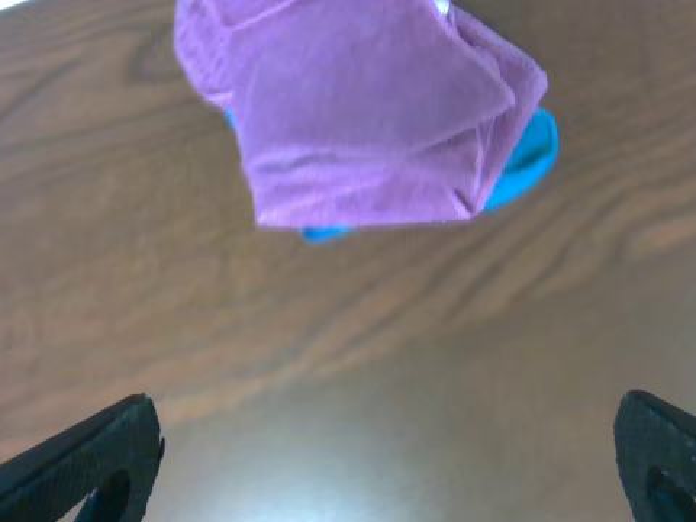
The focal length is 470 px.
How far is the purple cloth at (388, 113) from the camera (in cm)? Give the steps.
True span ≈ 18.4 cm
Edges: (232, 113), (532, 113)
Apparent span = 532 - 232 = 300 px
Depth = focal length * true span / apparent span = 470 * 18.4 / 300 = 28.8 cm
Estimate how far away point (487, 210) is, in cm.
31.5
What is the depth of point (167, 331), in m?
0.316
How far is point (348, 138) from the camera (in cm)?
26.3
